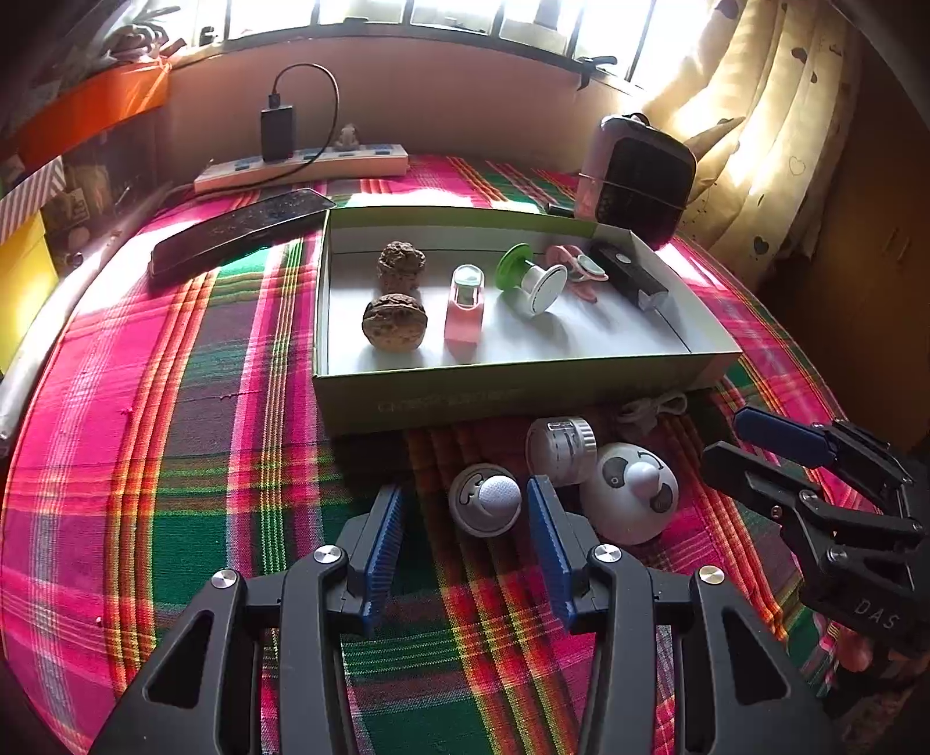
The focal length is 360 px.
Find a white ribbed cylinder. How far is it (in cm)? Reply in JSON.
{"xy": [561, 448], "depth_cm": 12.3}
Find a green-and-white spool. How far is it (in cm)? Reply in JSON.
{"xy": [532, 279], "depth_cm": 19.2}
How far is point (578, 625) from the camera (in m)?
0.063
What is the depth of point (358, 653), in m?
0.089
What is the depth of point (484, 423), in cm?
15.4
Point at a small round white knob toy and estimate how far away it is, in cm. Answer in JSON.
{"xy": [486, 506], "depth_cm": 10.5}
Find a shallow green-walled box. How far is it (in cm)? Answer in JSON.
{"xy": [512, 392], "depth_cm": 14.1}
